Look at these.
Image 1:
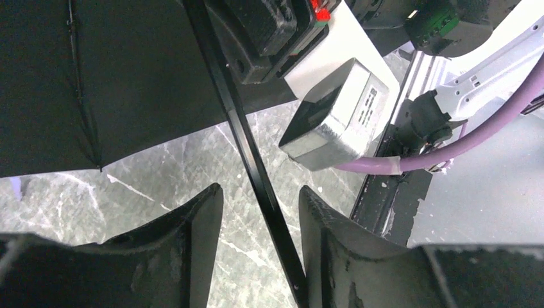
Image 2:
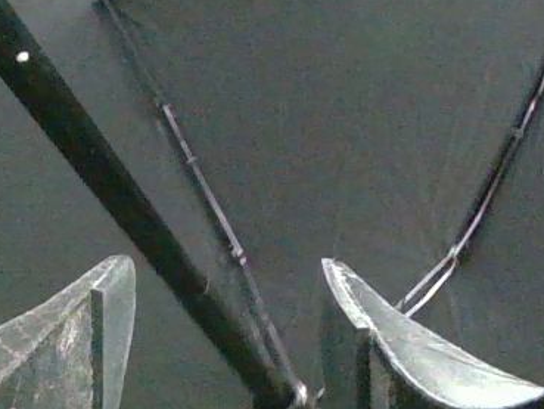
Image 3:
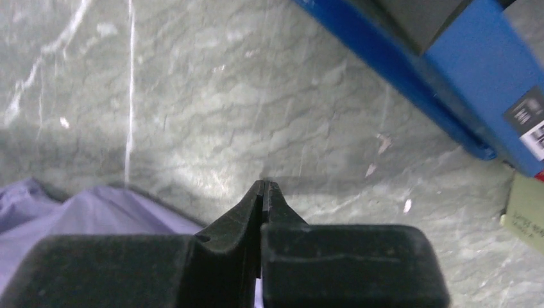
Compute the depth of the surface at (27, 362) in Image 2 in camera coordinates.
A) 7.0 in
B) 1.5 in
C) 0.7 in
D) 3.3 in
D)

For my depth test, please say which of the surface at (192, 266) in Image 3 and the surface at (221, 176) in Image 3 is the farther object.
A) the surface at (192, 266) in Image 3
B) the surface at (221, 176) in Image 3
B)

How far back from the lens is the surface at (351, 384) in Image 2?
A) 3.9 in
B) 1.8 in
A)

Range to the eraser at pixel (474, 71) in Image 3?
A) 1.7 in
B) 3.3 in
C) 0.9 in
B)

